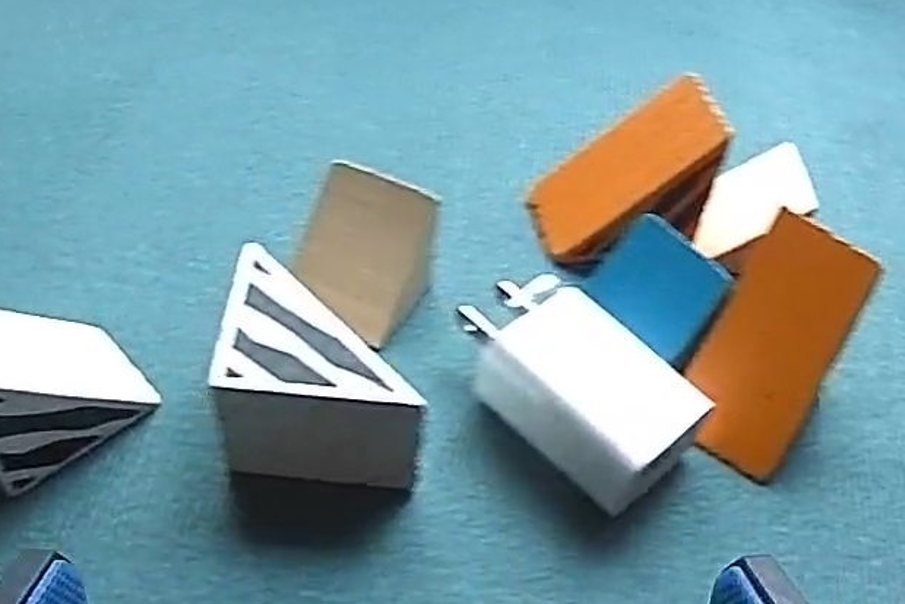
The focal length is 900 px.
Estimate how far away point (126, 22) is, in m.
0.322
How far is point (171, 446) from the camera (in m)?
0.193
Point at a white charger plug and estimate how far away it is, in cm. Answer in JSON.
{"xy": [589, 399], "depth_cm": 18.0}
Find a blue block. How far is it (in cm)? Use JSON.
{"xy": [663, 290], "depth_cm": 20.6}
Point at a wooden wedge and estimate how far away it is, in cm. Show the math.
Position in the image: (377, 246)
Edge pixels: (305, 233), (428, 278)
Size in the image = √((428 − 305)² + (278 − 233)²) = 131 px
Actual size ≈ 3.2 cm
Distance from the camera = focal length × actual size ÷ size in the image = 900 × 3.2 ÷ 131 = 22.0 cm
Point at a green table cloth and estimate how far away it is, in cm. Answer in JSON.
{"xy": [392, 27], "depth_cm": 32.3}
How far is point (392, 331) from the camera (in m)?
0.218
